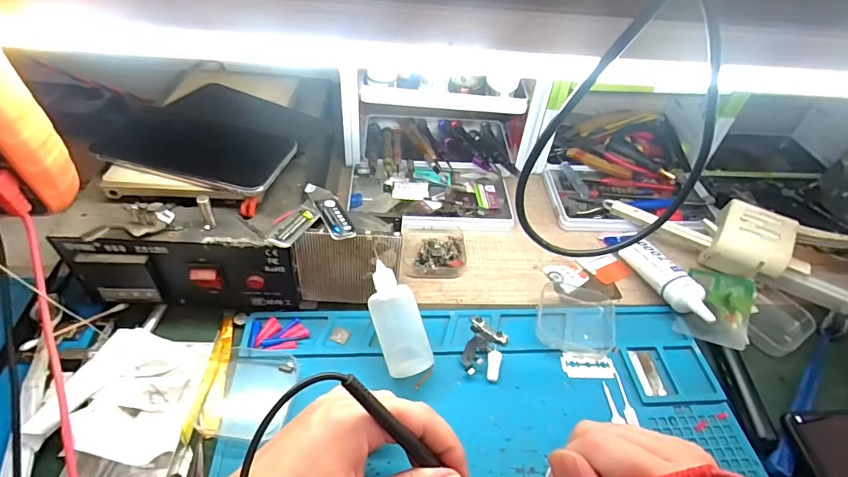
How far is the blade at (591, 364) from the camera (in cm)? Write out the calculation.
Edge pixels: (561, 364), (614, 367)
Actual size ≈ 4.3 cm
Size in pixels = √((614 − 561)² + (367 − 364)²) = 53 px
Focal length ≈ 440 px
Depth = focal length × actual size / size in pixels = 440 × 4.3 / 53 = 35.7 cm
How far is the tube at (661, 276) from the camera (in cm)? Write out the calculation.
Edge pixels: (633, 245), (713, 322)
Actual size ≈ 10.6 cm
Size in pixels = √((713 − 633)² + (322 − 245)²) = 111 px
Depth = focal length × actual size / size in pixels = 440 × 10.6 / 111 = 42.0 cm
